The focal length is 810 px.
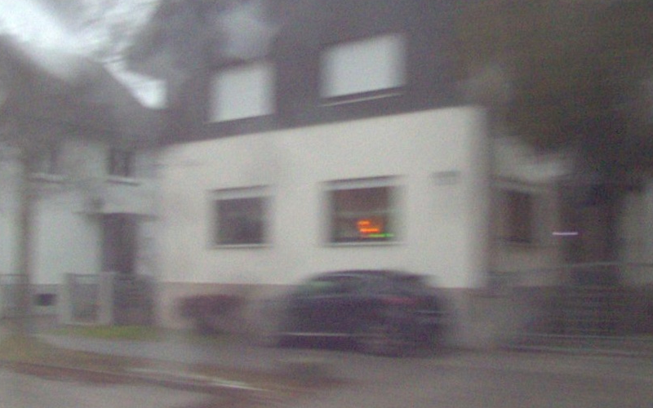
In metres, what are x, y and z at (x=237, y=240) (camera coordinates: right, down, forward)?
(-2.11, 0.81, 18.84)

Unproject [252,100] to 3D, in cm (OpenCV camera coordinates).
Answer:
(-171, -227, 1859)

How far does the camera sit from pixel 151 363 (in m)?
13.4

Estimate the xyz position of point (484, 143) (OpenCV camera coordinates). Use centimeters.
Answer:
(286, -107, 1563)

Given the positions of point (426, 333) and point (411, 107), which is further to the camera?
point (411, 107)

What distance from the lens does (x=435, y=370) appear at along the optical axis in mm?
12803

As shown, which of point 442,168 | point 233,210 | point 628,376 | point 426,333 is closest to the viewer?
point 628,376

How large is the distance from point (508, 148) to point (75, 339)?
1051cm

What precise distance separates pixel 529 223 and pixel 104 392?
1087cm

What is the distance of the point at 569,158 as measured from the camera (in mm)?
14232

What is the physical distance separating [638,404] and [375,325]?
525 centimetres

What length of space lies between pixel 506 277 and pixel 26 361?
846cm

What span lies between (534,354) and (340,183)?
5029 mm

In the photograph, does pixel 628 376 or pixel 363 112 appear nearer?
pixel 628 376

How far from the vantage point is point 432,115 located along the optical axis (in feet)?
52.5

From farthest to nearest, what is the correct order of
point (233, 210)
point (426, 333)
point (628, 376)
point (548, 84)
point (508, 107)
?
point (233, 210)
point (426, 333)
point (508, 107)
point (628, 376)
point (548, 84)

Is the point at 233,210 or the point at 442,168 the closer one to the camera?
the point at 442,168

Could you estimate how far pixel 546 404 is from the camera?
9592mm

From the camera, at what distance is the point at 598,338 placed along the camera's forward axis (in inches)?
687

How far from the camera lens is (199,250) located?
19017 mm

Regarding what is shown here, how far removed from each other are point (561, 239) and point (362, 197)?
5.09 meters

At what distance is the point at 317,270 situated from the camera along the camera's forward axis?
1717 cm

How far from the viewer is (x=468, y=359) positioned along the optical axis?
1489 cm
